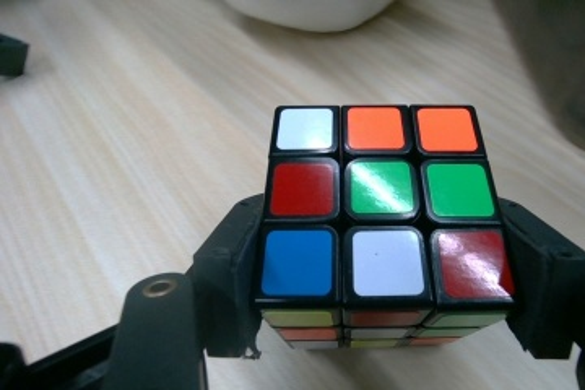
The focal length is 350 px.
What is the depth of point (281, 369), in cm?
12.4
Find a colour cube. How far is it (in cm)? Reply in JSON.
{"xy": [384, 273], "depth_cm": 6.8}
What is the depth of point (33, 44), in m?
0.223
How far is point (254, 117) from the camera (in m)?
0.183
